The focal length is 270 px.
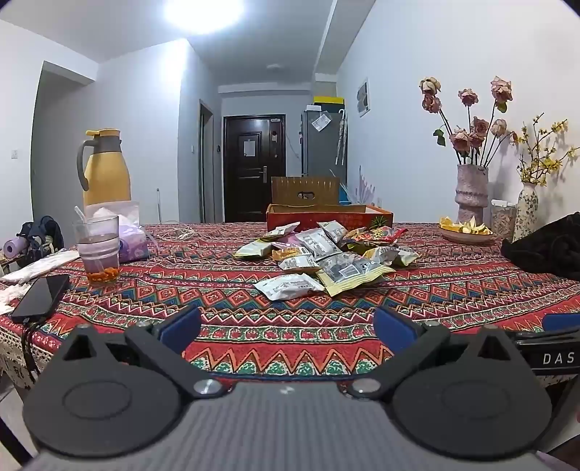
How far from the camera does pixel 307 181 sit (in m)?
1.51

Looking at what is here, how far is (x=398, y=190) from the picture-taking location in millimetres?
1753

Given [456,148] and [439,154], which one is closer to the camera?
[456,148]

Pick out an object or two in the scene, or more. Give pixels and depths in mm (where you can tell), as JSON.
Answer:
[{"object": "glass", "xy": [97, 249]}, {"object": "red box", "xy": [362, 215], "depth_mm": 654}, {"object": "bench", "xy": [253, 326], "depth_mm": 274}, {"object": "snack packets", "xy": [319, 253]}]

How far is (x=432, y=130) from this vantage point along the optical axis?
1.22 meters

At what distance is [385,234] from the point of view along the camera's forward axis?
47.5cm

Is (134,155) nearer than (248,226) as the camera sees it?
No

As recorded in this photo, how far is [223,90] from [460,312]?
5022mm

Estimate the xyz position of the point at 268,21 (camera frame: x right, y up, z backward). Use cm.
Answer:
(-21.7, 243.0, -226.1)

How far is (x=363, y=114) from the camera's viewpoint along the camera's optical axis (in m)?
2.38

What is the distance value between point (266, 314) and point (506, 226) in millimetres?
772

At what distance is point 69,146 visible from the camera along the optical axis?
255.9cm

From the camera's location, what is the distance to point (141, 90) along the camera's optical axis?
8.144ft

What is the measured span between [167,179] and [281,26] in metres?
2.20

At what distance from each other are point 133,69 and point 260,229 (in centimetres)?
317.4

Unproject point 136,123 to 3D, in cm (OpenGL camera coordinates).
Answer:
(-176.7, 136.4, -257.2)

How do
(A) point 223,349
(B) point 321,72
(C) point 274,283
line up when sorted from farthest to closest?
(B) point 321,72 > (C) point 274,283 > (A) point 223,349

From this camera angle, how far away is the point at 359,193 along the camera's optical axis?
2723 millimetres
